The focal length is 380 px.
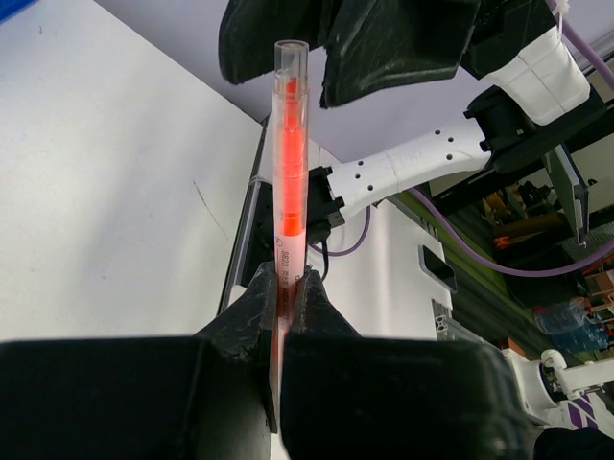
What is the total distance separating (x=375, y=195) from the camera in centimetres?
47.7

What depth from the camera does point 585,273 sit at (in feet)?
12.904

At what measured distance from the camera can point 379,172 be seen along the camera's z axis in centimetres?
47.0

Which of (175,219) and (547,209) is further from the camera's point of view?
(547,209)

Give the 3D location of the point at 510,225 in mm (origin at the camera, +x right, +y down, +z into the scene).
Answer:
(2232, -86, 4099)

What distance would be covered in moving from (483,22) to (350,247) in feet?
1.768

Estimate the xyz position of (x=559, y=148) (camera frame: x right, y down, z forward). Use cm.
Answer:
(47.2, -16.0, 69.6)

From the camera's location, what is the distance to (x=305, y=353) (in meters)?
0.035

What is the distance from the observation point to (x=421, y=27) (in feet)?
0.414

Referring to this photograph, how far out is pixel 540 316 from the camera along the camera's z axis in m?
4.049

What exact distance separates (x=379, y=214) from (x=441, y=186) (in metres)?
2.938

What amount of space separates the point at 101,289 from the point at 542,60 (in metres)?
0.462

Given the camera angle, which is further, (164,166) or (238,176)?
(238,176)

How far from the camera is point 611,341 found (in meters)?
3.890

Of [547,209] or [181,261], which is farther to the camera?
[547,209]

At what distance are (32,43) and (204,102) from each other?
0.788 feet

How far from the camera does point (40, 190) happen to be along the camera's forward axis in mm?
390

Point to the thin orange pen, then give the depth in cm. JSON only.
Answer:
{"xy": [289, 153], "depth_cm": 10.3}
